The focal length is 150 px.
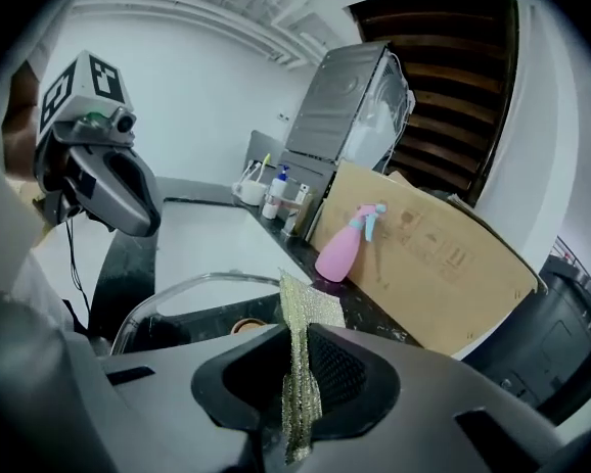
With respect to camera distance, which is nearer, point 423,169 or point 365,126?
point 365,126

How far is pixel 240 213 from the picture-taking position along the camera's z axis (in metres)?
0.594

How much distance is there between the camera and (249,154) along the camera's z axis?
199.8 centimetres

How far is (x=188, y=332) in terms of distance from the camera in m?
0.142

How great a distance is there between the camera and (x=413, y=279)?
267 mm

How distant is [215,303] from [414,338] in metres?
0.419

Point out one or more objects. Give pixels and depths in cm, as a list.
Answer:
- gold-green scouring cloth [305, 311]: 11.3 cm

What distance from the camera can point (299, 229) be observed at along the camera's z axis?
51.1 centimetres

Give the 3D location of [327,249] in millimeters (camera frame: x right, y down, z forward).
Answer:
(78, 32, 367)

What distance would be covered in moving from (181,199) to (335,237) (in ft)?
1.662

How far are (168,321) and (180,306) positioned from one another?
1.01 inches

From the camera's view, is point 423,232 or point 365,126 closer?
point 423,232

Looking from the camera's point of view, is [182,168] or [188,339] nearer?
[188,339]

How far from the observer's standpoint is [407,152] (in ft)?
5.459

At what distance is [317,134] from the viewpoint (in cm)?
81.0

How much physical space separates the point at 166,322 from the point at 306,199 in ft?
1.403

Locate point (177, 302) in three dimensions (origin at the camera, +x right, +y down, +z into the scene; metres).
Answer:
(-0.157, 0.085, 0.166)

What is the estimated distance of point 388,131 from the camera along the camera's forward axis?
0.747m
